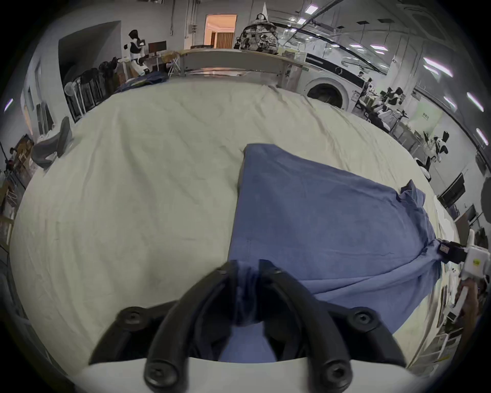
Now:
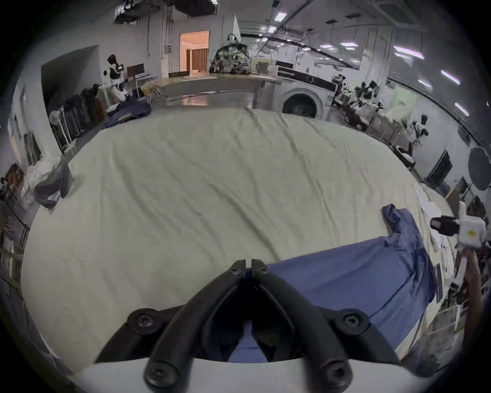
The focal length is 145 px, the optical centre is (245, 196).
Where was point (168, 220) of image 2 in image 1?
[159, 181]
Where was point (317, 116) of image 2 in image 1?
[342, 108]
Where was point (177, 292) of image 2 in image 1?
[152, 279]
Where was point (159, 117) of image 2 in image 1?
[176, 83]
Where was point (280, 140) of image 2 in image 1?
[307, 117]
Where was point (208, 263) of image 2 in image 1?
[201, 244]
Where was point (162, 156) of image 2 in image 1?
[170, 115]
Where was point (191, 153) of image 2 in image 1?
[203, 114]
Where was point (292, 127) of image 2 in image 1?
[319, 109]
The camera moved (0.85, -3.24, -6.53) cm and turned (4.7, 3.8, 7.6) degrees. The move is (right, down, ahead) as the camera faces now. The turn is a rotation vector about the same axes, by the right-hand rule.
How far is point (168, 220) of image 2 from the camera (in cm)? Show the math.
Same point in image 1: (159, 181)
Lens distortion: too large to triangulate
Depth by eye ≈ 23.2 cm
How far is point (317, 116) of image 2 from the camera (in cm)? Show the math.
Same point in image 1: (342, 108)
Lens distortion: too large to triangulate
Depth by eye ≈ 118.8 cm
